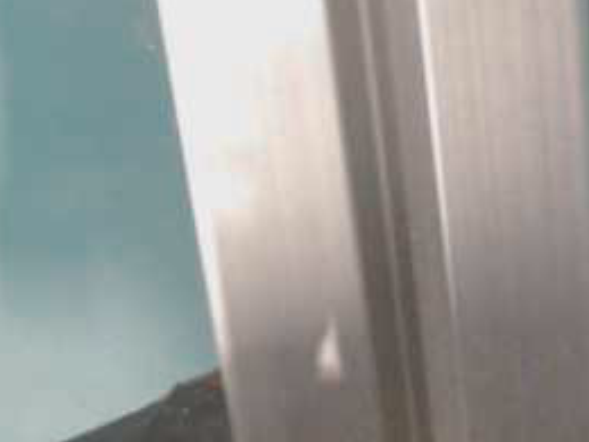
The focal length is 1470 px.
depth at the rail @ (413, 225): 11.1 cm
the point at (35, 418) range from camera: 17.3 cm
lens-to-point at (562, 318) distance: 10.9 cm
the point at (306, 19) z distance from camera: 10.5 cm
